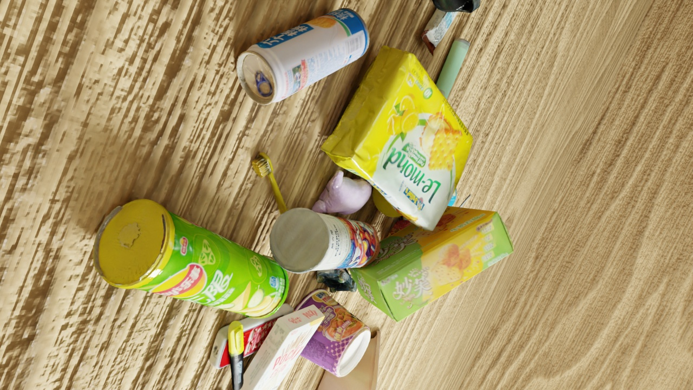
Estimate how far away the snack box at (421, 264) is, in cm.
75.9
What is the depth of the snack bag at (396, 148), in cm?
65.9
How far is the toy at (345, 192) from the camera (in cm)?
67.0
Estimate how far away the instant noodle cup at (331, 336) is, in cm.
75.4
